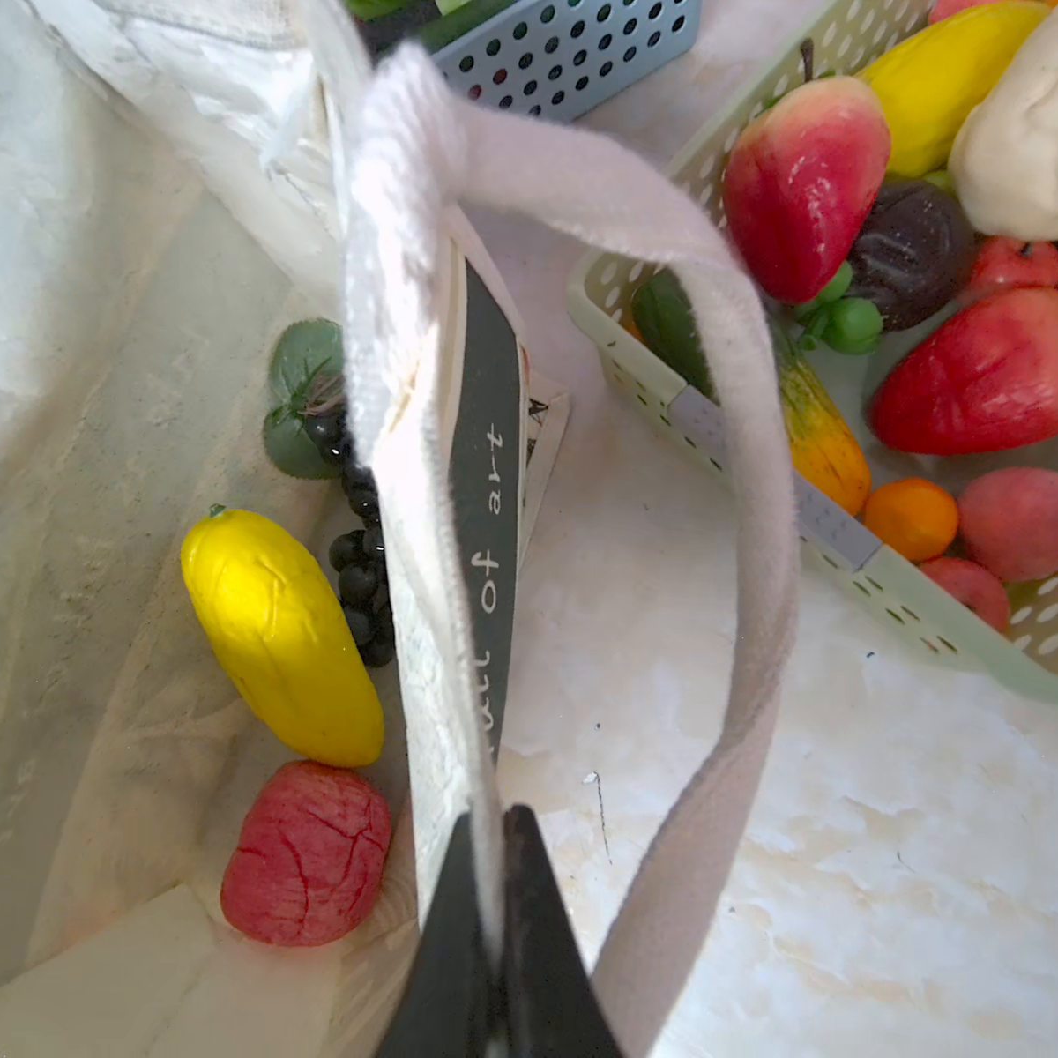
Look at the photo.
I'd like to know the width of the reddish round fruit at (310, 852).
~6.1 cm
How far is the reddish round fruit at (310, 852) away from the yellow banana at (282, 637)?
~8.5 cm
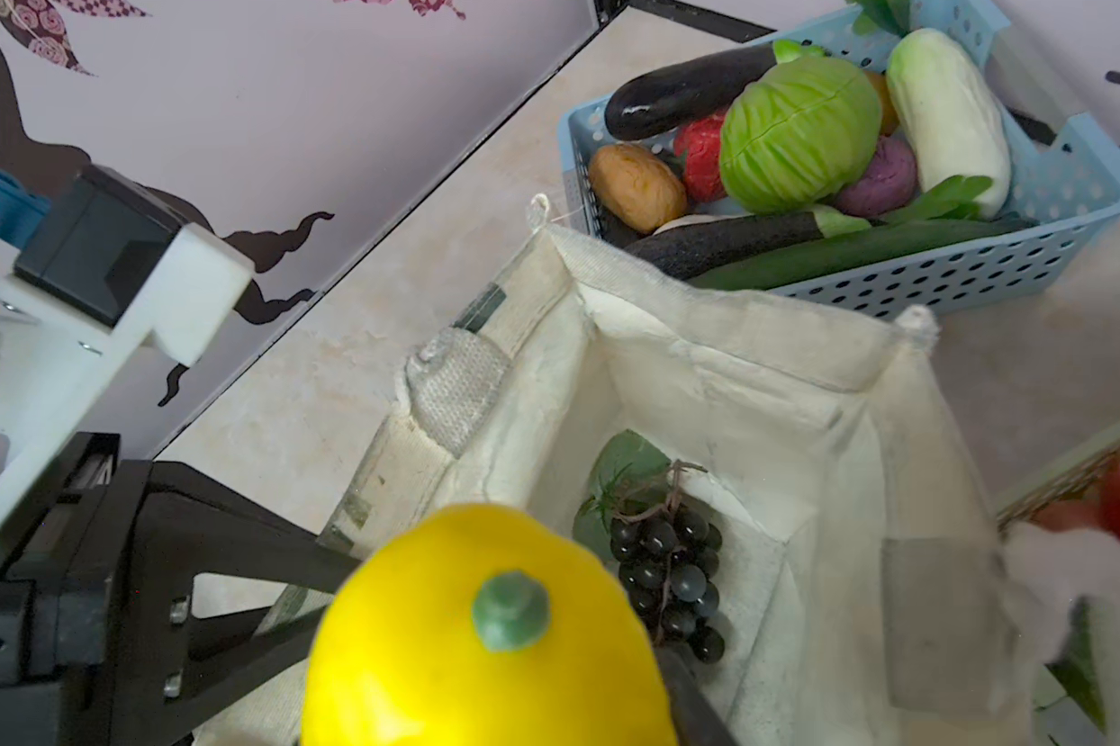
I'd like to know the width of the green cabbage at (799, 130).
~8.8 cm
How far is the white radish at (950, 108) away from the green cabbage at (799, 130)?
~12.1 cm
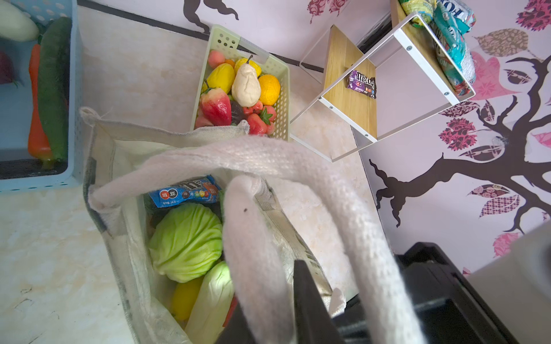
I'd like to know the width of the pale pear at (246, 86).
~6.0 cm
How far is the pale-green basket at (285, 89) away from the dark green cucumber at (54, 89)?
~41.8 cm
